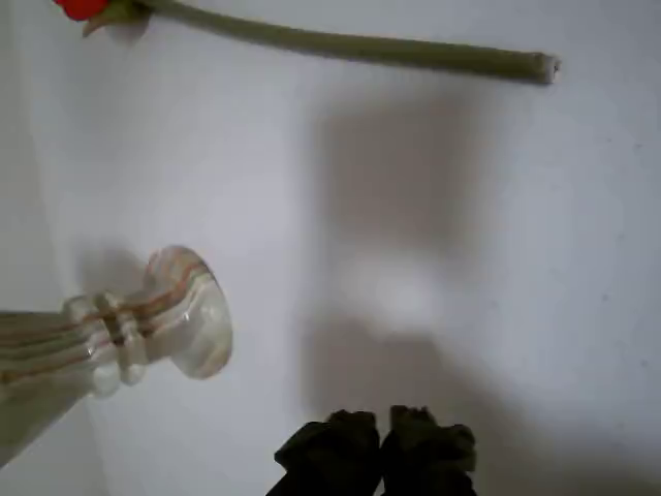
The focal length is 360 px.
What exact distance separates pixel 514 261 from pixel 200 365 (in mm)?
142

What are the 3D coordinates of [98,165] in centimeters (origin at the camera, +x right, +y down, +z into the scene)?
(-13.3, -6.9, 23.6)

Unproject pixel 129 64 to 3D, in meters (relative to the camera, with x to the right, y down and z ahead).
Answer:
(-0.087, -0.104, 0.181)

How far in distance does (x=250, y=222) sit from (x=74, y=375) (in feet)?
0.29

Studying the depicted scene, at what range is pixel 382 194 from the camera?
0.319 ft

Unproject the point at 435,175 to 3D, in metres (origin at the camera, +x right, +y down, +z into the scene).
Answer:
(0.032, -0.023, 0.086)

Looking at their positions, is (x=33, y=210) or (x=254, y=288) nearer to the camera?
(x=254, y=288)

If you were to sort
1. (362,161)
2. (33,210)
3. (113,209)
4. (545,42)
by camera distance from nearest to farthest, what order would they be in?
(545,42)
(362,161)
(113,209)
(33,210)

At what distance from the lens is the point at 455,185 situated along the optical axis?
0.275 ft

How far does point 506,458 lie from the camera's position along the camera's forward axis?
3.60 inches

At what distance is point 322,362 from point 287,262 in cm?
3.8

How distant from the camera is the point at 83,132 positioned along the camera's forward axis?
0.24 metres

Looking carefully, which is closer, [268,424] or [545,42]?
[545,42]

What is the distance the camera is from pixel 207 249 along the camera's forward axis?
0.17 meters

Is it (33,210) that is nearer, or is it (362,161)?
(362,161)

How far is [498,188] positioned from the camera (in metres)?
0.08

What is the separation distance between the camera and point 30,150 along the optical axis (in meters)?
0.34

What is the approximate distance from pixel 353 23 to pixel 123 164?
0.17 m

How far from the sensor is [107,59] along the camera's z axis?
19.5 centimetres

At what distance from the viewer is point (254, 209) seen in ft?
0.45

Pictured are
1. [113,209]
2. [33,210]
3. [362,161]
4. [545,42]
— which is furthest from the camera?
[33,210]

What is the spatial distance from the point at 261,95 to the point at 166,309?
99mm

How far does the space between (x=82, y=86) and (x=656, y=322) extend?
28.8 centimetres
